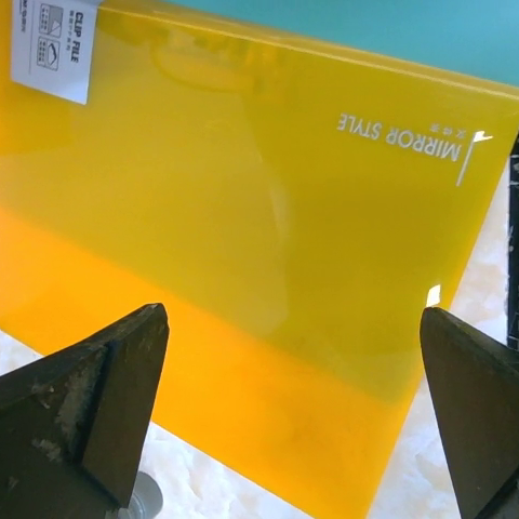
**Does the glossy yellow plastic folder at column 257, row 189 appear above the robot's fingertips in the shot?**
yes

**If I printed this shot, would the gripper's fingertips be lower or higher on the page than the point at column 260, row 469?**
higher

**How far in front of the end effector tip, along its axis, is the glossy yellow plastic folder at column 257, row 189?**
4 in

